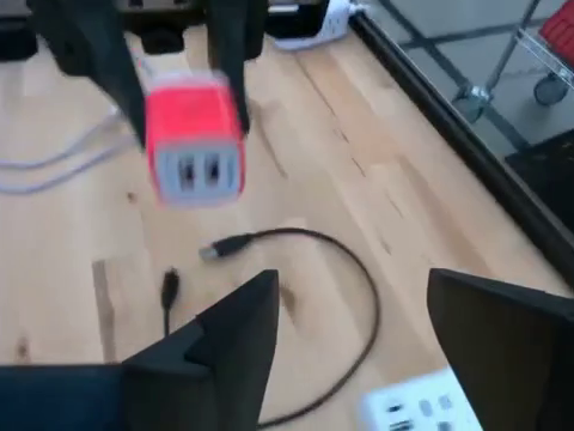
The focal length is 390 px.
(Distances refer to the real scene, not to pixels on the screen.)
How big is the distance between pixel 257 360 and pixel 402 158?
34.8 centimetres

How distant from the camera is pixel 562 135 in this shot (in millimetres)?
635

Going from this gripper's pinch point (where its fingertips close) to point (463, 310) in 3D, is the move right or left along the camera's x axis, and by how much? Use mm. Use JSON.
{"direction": "right", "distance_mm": 20}

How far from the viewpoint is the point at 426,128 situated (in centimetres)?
42.0

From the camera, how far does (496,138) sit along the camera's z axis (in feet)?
4.756

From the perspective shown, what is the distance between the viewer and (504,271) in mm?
320

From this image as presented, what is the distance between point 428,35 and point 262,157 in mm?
1850

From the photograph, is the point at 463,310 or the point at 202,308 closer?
the point at 463,310

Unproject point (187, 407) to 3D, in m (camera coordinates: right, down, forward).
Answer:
(-0.012, 0.024, 0.048)

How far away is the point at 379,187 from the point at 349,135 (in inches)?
2.89

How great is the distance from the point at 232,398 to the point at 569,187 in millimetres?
679

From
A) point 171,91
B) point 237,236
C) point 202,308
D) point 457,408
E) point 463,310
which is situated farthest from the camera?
point 237,236

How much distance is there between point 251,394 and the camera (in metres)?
0.078

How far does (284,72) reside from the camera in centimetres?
46.9

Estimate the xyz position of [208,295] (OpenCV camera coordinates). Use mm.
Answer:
(-60, 62, 306)

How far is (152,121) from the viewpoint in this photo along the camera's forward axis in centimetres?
13.3

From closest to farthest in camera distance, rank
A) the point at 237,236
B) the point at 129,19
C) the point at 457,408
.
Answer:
1. the point at 129,19
2. the point at 457,408
3. the point at 237,236

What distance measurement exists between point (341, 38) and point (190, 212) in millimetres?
326

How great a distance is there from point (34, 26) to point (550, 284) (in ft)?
1.264

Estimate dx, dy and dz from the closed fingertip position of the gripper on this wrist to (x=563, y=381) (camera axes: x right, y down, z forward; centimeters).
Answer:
(2.2, 0.5, -5.4)

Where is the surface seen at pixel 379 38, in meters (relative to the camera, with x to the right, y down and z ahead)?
(0.120, -0.227, 0.492)

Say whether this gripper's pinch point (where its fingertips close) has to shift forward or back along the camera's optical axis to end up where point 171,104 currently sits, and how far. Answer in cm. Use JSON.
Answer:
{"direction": "forward", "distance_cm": 2.8}

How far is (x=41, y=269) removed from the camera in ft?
1.042

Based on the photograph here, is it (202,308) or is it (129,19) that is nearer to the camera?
(129,19)

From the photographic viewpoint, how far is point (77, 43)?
0.174 meters

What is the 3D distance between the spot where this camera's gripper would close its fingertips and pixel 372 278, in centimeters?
21.6

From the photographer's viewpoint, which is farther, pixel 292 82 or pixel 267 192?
pixel 292 82
